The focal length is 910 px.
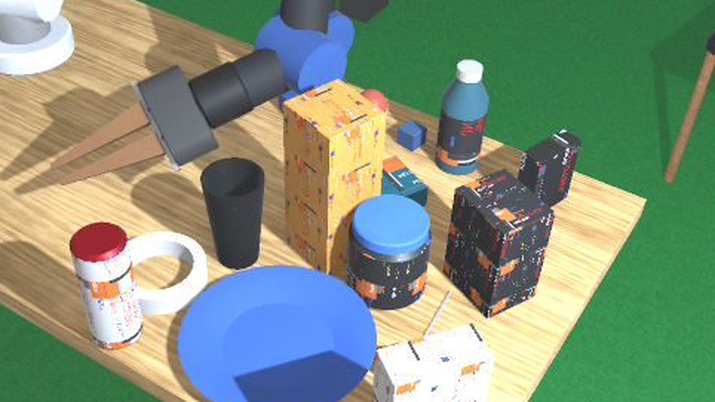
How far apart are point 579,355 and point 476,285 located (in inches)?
50.59

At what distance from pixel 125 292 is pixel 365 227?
0.805ft

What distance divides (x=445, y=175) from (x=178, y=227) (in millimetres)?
337

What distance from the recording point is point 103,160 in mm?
991

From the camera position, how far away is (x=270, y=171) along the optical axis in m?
1.138

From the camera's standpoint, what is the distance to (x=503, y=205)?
91.7cm

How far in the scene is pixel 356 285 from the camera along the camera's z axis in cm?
96.1

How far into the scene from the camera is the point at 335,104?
3.001 feet

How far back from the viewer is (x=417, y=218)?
93.7cm

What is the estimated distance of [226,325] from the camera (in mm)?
940

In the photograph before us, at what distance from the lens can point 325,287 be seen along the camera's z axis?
3.195 ft

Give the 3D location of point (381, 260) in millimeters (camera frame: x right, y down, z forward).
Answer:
(25, 60, 917)

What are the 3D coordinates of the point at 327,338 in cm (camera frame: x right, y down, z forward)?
(-3.1, 14.2, 93.3)

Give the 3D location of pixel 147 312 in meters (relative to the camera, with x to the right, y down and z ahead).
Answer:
(-0.221, 0.117, 0.952)

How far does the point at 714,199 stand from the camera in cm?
260.0
